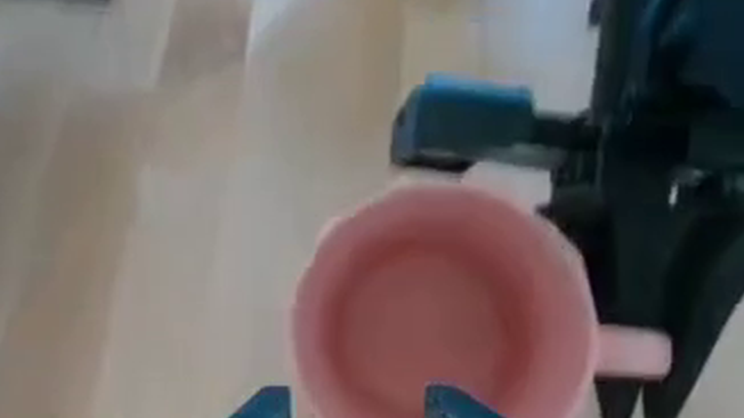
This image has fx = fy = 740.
Q: If the pink handle at (635, 348) were moved halfway toward the pink mug at (443, 300), would it then be left of the pink mug at (443, 300) in the camera's view?
A) yes B) no
A: B)
Q: Which direction, right or left, is a sideways-moving arm going if it passes over the pink mug at (443, 300) before the pink handle at (635, 348)?
A) left B) right
A: B)
